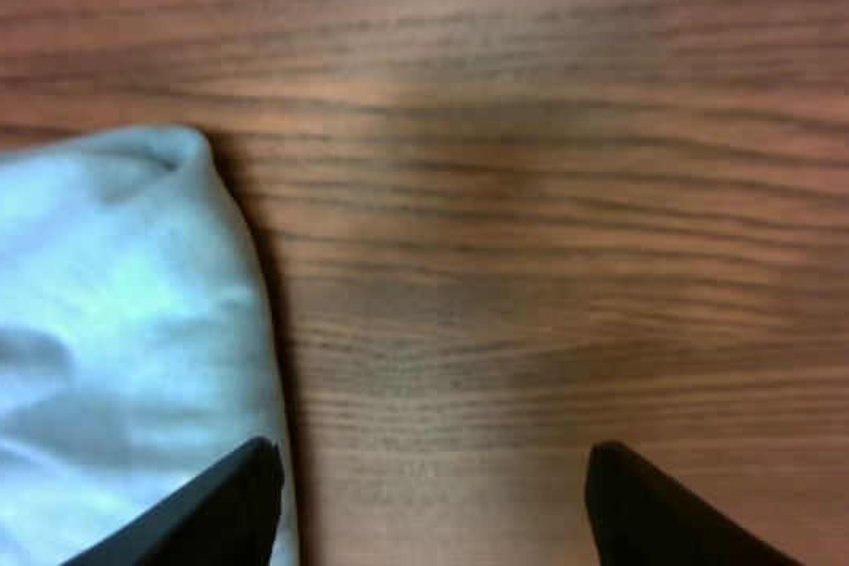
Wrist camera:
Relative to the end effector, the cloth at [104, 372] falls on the left.
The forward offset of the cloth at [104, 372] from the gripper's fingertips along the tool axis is 0.049 meters.
